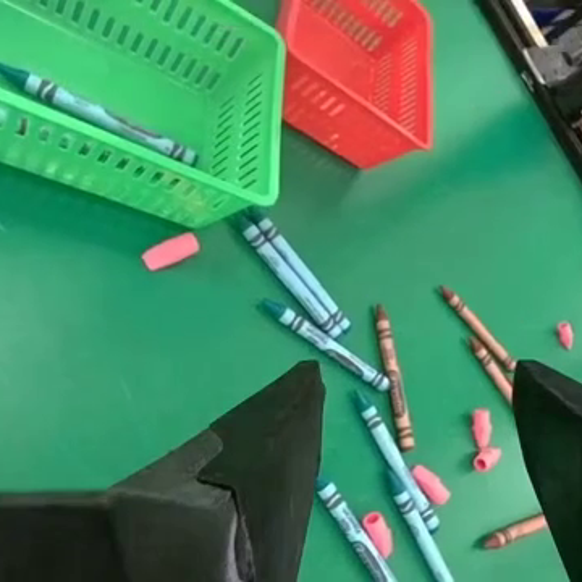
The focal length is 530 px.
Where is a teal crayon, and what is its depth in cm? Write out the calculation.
Position in the image: (374, 422)
Edges: (356, 392), (435, 531)
Size in the image = √((435 − 356)² + (531 − 392)²) = 160 px
Physical size ≈ 9.4 cm
Depth = focal length × physical size ÷ size in the image = 530 × 9.4 ÷ 160 = 31.1 cm
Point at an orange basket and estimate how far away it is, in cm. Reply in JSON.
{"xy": [335, 41], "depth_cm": 41.7}
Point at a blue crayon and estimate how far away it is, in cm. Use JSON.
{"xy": [288, 317], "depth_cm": 28.5}
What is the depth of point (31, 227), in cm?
21.9
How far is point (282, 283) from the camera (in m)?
0.298
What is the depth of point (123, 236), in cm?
24.5
